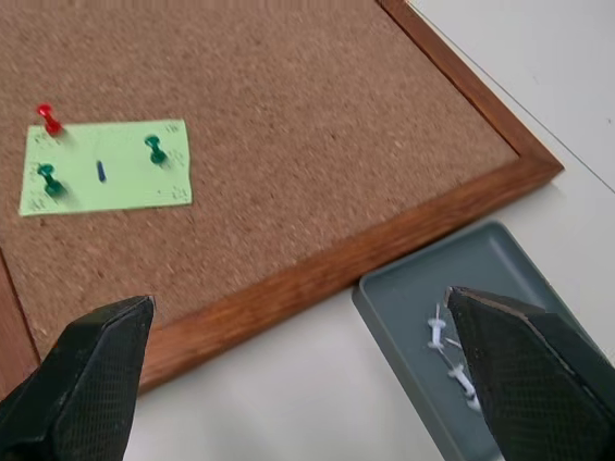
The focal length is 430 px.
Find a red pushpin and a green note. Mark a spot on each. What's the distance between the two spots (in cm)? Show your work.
Red pushpin: at (47, 116), depth ≈ 19.6 cm
Green note: at (107, 167), depth ≈ 20.3 cm
Difference in the image plane ≈ 3.4 cm
Depth difference = 20.3 − 19.6 = 0.7 cm
Distance = √(difference in the image plane² + depth difference²) = √(3.4² + 0.7²) = 3.5 cm
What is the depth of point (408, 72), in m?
0.263
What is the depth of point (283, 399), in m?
0.183
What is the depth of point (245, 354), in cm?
18.9
